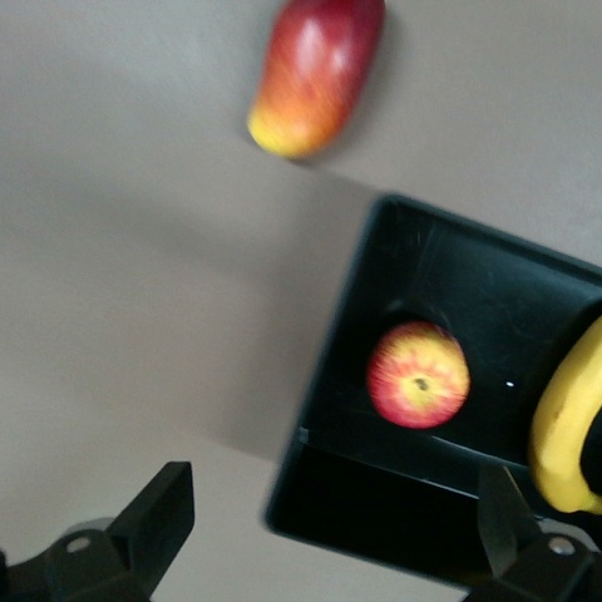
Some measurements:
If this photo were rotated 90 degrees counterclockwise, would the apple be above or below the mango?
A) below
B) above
B
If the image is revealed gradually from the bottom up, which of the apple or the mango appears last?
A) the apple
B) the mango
B
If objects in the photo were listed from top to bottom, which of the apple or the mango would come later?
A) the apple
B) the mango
A
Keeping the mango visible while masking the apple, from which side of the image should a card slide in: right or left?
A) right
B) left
A
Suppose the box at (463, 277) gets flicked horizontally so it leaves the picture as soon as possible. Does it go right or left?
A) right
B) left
A
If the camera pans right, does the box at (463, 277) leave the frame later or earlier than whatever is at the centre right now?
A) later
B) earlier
A
